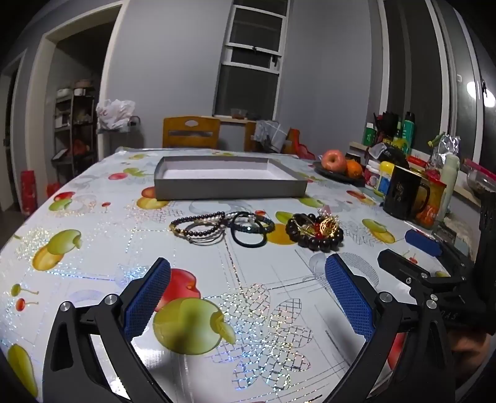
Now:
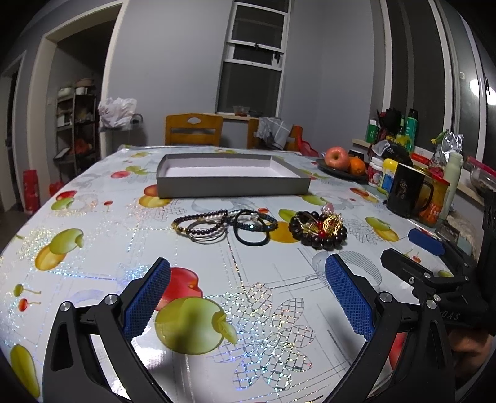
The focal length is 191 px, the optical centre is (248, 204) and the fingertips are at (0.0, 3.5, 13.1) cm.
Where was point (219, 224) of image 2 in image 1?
[217, 226]
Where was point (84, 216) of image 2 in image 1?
[82, 217]
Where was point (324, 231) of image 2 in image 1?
[321, 232]
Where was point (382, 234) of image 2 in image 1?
[379, 236]
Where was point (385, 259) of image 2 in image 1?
[382, 259]
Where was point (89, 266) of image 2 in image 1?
[87, 266]
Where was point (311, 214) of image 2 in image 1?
[307, 216]
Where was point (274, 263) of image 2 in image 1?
[271, 265]
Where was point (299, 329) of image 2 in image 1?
[297, 330]
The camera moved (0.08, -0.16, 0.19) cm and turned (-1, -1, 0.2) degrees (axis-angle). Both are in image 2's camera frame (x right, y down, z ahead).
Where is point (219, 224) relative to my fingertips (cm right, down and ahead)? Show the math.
Match in image 1: (217, 226)
Lens distortion: small
Corrected for the turn = (217, 226) rotated by (1, 1, -0.2) degrees = (221, 223)
Parallax in x = 221 - 219 = 2 px, too small to triangulate
Depth ≈ 23.1 cm
Right of the camera = (x - centre x) * depth / focal length = (219 - 248) * 23.1 / 191 = -3.5 cm
Down from the camera = (y - centre y) * depth / focal length = (224 - 204) * 23.1 / 191 = 2.4 cm
Offset = (right, down, depth) - fingertips = (-3.5, 2.4, 23.1) - (0.0, 3.5, 13.1) = (-3.5, -1.1, 10.0) cm
Between the fingers? no
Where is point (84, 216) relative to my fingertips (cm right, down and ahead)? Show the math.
Match in image 1: (82, 217)
Lens distortion: too large to triangulate
Depth ≈ 20.8 cm
Right of the camera ≈ -24.7 cm
Down from the camera ≈ 1.8 cm
Offset = (right, down, depth) - fingertips = (-24.7, 1.8, 20.8) - (0.0, 3.5, 13.1) = (-24.7, -1.7, 7.7) cm
Between the fingers? no
